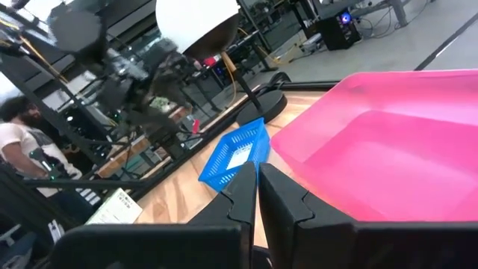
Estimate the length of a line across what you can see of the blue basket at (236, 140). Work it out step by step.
Real size ≈ 15.3 cm
Opposite edges: (199, 175), (268, 137)
Apparent size = √((268 − 199)² + (175 − 137)²) = 79 px
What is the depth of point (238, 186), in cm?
7.9
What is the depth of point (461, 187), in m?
0.226
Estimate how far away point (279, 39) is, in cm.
463.1
